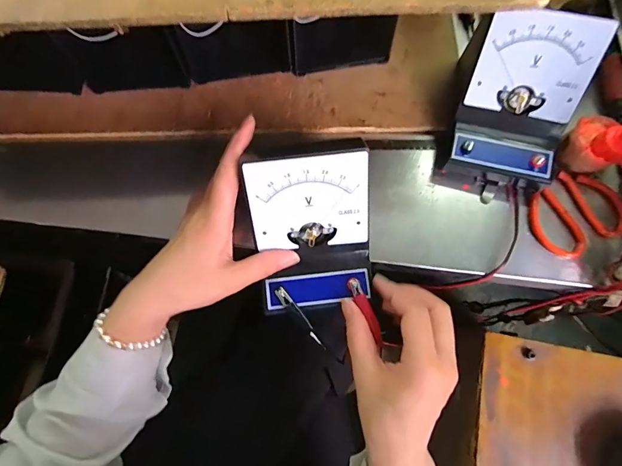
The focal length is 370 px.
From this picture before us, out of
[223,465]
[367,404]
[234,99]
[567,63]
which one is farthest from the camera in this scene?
[223,465]

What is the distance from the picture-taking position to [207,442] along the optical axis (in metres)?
0.439

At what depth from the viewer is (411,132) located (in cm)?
36.5

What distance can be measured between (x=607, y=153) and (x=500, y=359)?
0.795 ft

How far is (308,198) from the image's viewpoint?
282 mm

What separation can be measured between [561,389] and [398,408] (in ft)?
0.912

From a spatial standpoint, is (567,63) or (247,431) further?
(247,431)

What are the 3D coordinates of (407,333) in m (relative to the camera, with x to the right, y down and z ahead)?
(0.072, 0.075, 0.272)

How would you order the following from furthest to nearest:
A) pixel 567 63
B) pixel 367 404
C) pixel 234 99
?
pixel 234 99 → pixel 567 63 → pixel 367 404

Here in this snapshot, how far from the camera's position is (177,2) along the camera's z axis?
22.9 centimetres

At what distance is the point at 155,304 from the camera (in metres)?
0.276

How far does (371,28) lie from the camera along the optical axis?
43.9cm

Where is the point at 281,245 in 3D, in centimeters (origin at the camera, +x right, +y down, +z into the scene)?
(-2.4, 1.0, 30.3)

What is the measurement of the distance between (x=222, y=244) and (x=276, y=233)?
0.144 ft

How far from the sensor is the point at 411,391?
0.258 metres

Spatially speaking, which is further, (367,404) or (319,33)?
(319,33)

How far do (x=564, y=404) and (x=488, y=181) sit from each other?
27.4cm

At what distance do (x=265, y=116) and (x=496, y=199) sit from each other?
0.240 m

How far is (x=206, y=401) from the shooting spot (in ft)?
1.492

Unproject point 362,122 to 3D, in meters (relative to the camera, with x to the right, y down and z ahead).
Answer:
(0.052, -0.110, 0.366)

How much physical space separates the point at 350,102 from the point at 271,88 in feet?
0.269

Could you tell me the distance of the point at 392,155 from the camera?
0.366 meters

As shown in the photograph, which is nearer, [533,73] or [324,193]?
[324,193]
